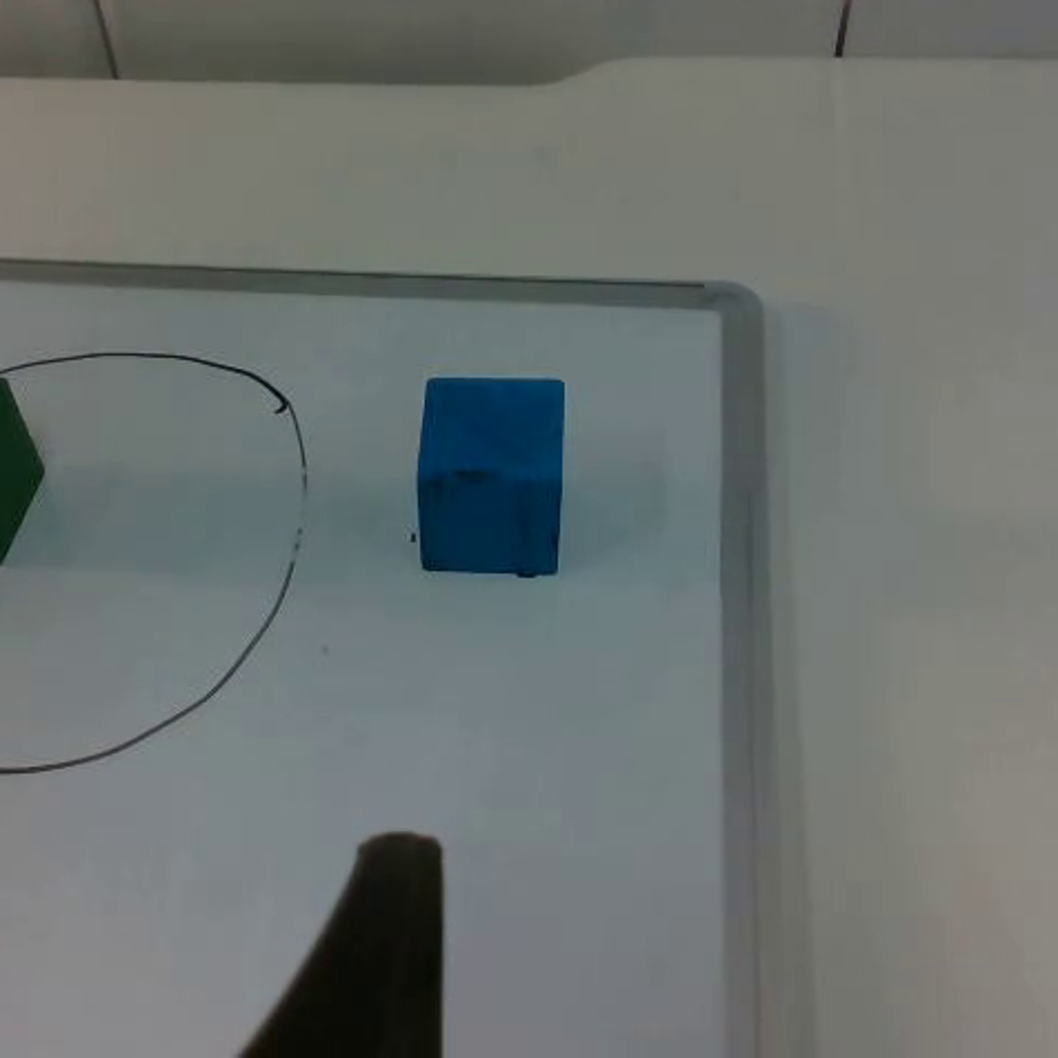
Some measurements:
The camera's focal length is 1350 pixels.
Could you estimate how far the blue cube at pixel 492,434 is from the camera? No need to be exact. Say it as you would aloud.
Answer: Eighteen inches
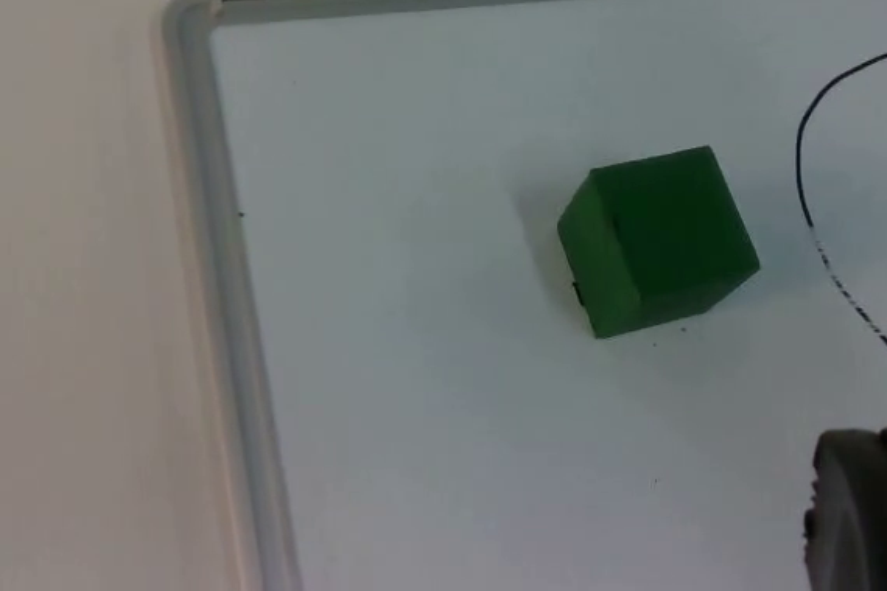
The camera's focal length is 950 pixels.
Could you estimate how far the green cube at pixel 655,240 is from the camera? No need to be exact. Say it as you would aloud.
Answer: Thirteen inches
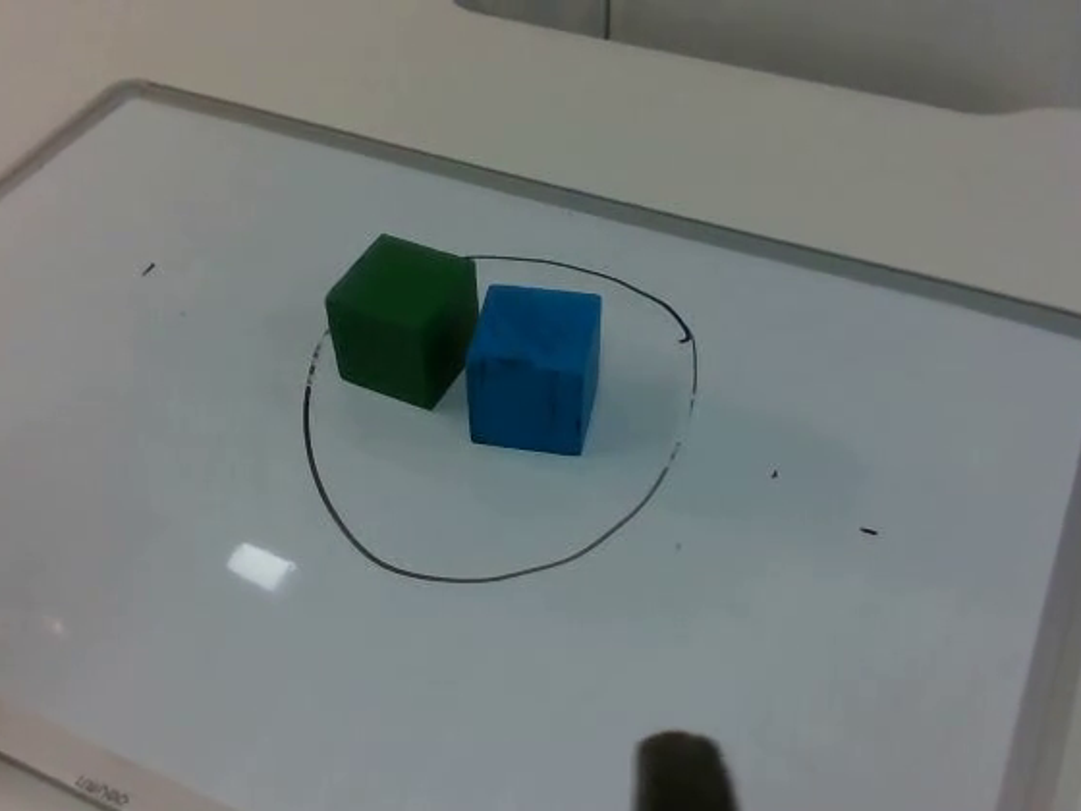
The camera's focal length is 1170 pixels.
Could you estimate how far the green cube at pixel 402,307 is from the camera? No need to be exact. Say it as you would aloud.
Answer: Nineteen inches
